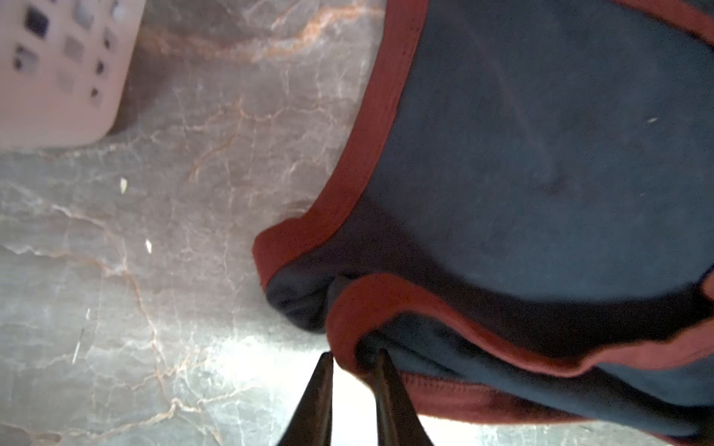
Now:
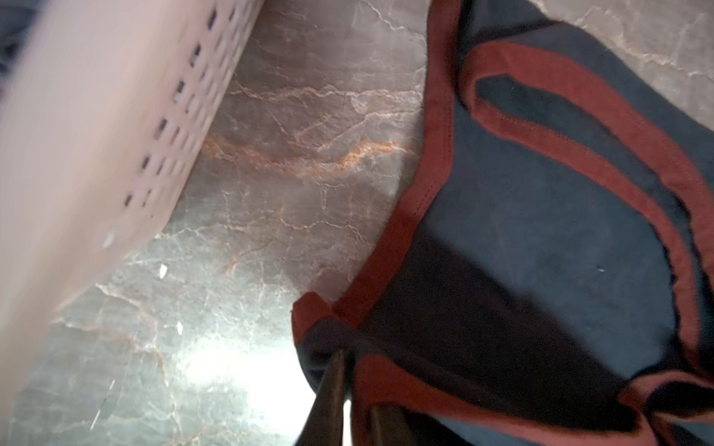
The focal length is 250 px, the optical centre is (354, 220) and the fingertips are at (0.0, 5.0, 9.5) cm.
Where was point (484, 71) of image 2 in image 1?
out of view
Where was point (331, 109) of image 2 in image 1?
out of view
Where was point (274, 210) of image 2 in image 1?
[232, 103]
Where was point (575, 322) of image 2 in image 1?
[624, 189]
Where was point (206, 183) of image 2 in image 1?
[155, 82]
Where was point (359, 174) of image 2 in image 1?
[323, 47]
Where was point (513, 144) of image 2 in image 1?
out of view
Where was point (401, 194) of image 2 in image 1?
[375, 61]
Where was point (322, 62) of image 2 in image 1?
out of view
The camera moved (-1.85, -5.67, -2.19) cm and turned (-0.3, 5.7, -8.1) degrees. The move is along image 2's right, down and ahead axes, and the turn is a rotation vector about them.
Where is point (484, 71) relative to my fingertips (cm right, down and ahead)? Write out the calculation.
In image 1: out of view, so can't triangulate
Depth by eye ≈ 13.7 cm
Right of the camera ≈ 7.1 cm
Down from the camera ≈ -7.6 cm
Offset = (right, down, depth) - fingertips = (7.1, -7.6, 13.7) - (0.0, 5.0, 9.5) = (7.1, -12.6, 4.2) cm
Between the fingers? no
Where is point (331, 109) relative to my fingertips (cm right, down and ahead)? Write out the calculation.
In image 1: out of view, so can't triangulate
Depth by eye ≈ 13.7 cm
Right of the camera ≈ -1.3 cm
Down from the camera ≈ -5.7 cm
Offset = (right, down, depth) - fingertips = (-1.3, -5.7, 13.7) - (0.0, 5.0, 9.5) = (-1.3, -10.7, 4.2) cm
Between the fingers? no
